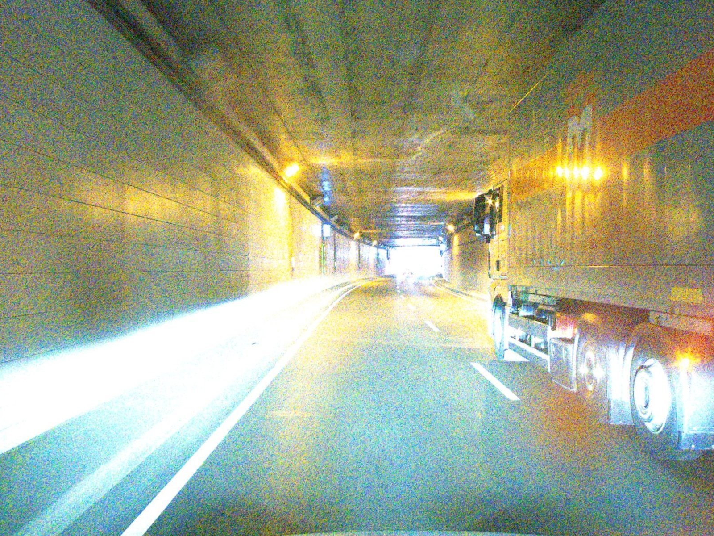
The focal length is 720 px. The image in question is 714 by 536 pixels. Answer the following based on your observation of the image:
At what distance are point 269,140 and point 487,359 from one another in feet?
29.2

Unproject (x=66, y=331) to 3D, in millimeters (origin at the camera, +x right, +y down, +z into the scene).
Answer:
(-2449, 512, 6184)

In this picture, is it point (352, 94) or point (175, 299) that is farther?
point (352, 94)

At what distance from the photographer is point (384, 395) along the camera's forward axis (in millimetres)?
8556

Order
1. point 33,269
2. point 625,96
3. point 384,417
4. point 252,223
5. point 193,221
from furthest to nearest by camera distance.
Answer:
1. point 252,223
2. point 193,221
3. point 384,417
4. point 625,96
5. point 33,269

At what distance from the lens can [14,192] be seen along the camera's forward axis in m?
5.29

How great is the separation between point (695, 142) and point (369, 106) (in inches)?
404

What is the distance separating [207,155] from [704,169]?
847cm

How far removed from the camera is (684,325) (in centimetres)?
531

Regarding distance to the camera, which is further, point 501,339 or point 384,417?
point 501,339

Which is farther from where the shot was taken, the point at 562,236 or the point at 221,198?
the point at 221,198

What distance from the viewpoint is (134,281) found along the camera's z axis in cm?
794

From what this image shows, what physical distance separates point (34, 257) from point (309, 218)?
1024 inches

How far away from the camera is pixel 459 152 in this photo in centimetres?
2064

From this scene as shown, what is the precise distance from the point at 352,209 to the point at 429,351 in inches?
1128

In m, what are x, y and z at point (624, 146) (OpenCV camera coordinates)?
(2.41, -1.04, 6.39)

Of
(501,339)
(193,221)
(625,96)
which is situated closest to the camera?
(625,96)

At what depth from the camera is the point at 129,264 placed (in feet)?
25.5

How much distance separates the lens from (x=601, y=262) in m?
6.94

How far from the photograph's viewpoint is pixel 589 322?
7.59 meters

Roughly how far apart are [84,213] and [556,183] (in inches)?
205

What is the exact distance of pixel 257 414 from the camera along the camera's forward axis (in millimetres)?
7451

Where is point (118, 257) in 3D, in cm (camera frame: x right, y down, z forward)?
(-244, -10, 744)
